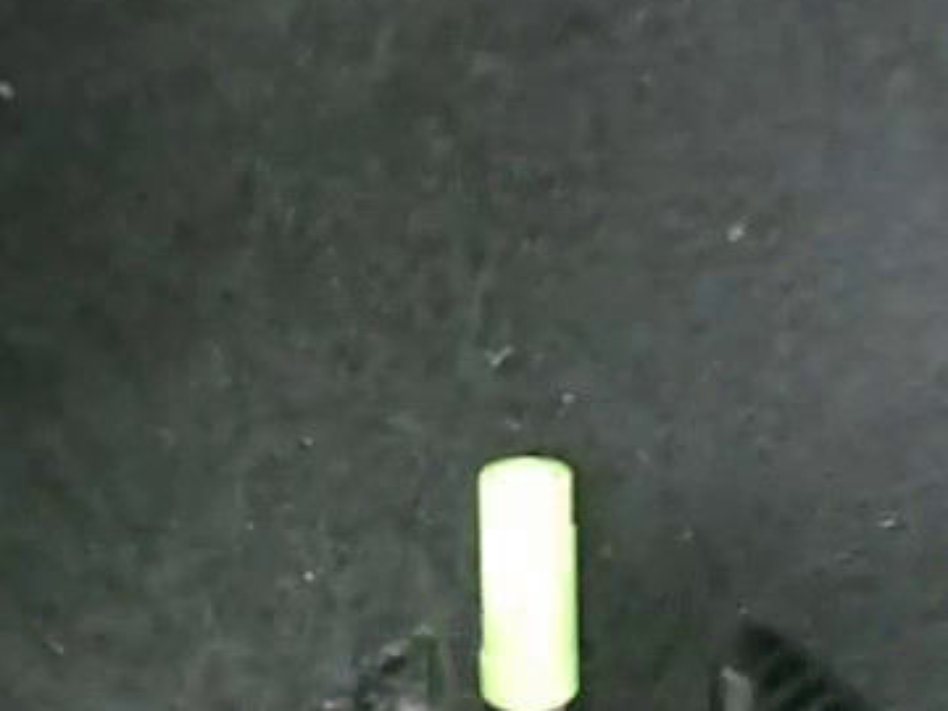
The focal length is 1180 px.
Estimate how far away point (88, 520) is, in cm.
12.6
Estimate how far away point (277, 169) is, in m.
0.112
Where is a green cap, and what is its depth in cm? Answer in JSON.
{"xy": [527, 567], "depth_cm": 12.3}
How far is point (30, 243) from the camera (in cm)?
11.4
